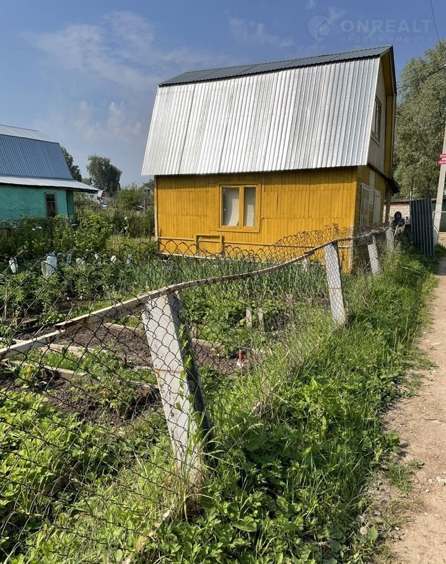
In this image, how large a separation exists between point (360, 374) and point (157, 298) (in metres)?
2.75

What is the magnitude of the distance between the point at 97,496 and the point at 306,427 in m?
1.49

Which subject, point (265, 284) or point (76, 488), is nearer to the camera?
point (76, 488)

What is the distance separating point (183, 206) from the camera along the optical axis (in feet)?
41.8

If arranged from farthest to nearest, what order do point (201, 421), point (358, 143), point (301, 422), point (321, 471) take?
point (358, 143) → point (301, 422) → point (321, 471) → point (201, 421)

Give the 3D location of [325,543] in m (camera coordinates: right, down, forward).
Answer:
(0.56, 1.42, 2.06)

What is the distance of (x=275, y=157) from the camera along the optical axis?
36.2 ft

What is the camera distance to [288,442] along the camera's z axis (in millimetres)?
2482

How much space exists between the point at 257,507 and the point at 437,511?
119 cm

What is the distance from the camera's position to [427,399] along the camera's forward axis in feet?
12.2

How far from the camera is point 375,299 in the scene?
5.96 metres

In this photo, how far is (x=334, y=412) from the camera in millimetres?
2936

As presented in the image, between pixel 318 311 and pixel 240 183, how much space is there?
25.9 ft

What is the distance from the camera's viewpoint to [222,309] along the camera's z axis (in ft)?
16.9

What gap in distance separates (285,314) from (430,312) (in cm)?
367

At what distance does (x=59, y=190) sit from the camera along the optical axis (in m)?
23.9

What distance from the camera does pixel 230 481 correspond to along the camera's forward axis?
2047mm

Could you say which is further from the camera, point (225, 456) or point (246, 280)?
point (246, 280)

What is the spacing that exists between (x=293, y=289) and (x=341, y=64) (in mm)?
8747

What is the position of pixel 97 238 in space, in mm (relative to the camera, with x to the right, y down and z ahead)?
(-3912, -1362, 11836)

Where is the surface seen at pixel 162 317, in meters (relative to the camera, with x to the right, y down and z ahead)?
(-0.29, 0.17, 1.85)

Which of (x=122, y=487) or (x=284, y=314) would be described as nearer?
(x=122, y=487)

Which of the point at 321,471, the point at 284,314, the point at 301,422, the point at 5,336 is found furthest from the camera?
the point at 284,314
